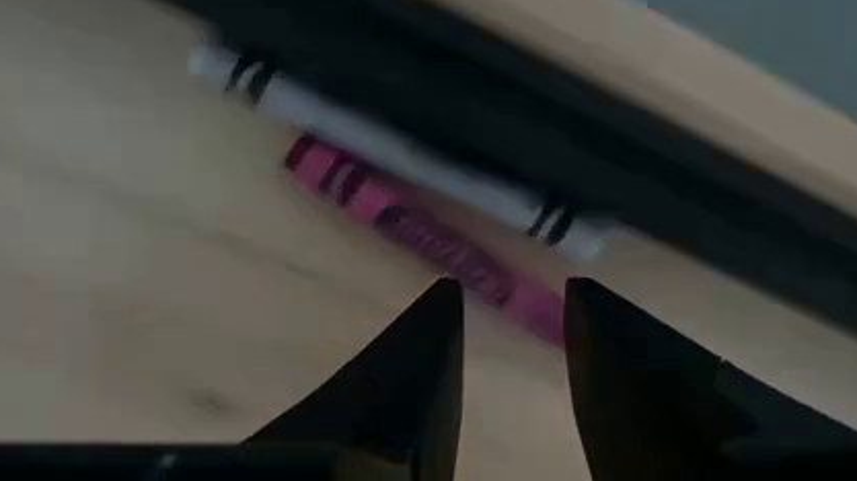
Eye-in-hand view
### In this picture, the red-pink crayon at (x=370, y=194) is left of the gripper or right? Answer in JSON.
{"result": "left"}

### How close are the fingertips to the white-tipped crayon at (x=576, y=233), distance-wise? (Unit: centimeters) Answer in JSON.
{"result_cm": 2.4}

### how far ahead of the gripper tips is the red-pink crayon at (x=370, y=194) along its axis
(Unit: centimeters) Answer in JSON.
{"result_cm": 1.8}

